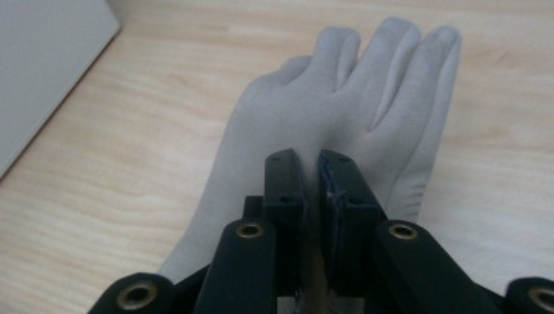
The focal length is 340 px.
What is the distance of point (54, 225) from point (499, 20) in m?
0.33

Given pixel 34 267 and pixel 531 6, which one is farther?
pixel 531 6

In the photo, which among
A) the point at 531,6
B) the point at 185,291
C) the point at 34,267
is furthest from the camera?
the point at 531,6

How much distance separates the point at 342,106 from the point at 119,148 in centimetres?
16.3

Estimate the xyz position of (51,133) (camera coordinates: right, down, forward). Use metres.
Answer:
(-0.164, -0.017, 0.240)

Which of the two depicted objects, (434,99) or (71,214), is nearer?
(434,99)

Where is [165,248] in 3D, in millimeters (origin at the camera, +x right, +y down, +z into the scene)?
(-62, 51, 184)

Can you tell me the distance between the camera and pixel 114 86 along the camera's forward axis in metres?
0.26

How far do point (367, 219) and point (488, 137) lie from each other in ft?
0.53

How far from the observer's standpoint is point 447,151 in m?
0.19

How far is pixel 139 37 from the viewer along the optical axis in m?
0.29

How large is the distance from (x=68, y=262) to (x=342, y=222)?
0.18m

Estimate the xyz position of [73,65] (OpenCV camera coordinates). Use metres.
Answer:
(-0.157, -0.070, 0.255)

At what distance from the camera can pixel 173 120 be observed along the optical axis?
233 mm

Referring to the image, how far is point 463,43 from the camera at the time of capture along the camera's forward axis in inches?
9.33

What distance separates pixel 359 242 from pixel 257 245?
0.083ft

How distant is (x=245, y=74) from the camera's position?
247mm

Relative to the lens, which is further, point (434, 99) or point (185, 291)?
point (434, 99)

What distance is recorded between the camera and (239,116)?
133 millimetres

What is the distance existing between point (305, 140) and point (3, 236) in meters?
0.20

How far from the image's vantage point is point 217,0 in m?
0.30

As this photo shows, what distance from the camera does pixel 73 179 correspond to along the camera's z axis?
21.7 cm

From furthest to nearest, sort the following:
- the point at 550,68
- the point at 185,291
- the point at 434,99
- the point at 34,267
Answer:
1. the point at 550,68
2. the point at 34,267
3. the point at 434,99
4. the point at 185,291
